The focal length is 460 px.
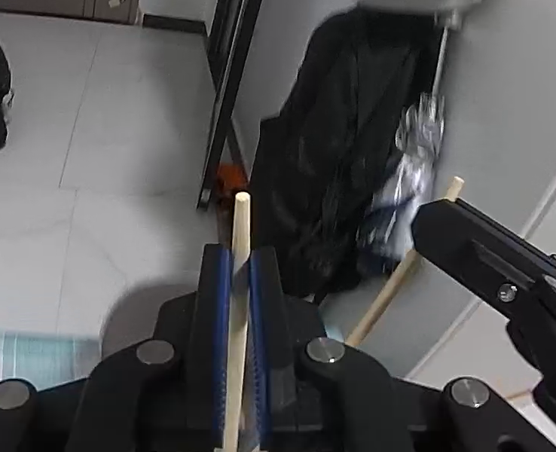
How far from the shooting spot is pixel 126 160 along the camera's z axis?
136.6 centimetres

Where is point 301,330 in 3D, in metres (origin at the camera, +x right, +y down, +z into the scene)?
(0.005, 0.022, 0.097)

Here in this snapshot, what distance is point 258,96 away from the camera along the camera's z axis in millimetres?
1281

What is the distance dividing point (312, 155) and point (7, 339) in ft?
1.299

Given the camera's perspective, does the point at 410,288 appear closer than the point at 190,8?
Yes

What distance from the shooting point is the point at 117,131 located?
146.9 cm

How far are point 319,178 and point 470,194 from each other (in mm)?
183

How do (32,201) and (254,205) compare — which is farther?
(32,201)

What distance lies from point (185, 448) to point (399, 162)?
0.497 metres

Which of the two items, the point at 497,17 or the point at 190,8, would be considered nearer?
the point at 497,17

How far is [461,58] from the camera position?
510mm

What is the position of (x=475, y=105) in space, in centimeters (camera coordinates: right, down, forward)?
(23.2, -13.1, 49.5)

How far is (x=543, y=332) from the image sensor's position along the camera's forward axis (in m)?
0.096

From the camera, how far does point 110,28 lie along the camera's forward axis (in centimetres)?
214.7

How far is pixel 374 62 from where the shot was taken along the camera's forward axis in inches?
19.66

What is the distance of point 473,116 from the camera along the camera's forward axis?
1.632ft

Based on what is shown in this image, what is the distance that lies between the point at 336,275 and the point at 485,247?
0.520 m

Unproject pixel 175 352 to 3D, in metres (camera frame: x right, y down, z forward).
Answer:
(-0.019, 0.024, 0.085)

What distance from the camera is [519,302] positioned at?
0.109m

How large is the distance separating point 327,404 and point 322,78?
55.1cm

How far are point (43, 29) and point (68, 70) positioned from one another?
19.74 inches

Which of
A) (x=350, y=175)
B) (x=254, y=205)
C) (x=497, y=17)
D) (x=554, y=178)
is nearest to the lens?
(x=554, y=178)

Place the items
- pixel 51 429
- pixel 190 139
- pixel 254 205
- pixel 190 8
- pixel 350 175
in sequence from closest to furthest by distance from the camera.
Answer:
pixel 51 429 → pixel 350 175 → pixel 254 205 → pixel 190 139 → pixel 190 8
